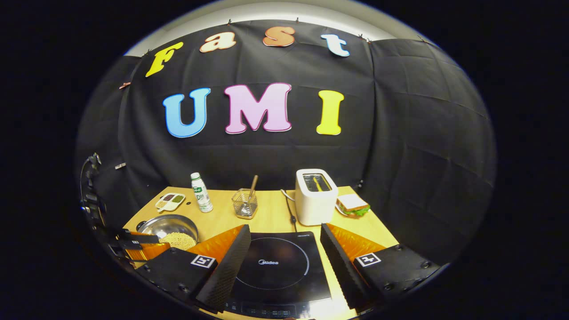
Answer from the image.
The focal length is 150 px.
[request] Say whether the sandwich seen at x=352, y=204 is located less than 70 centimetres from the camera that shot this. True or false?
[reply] True.
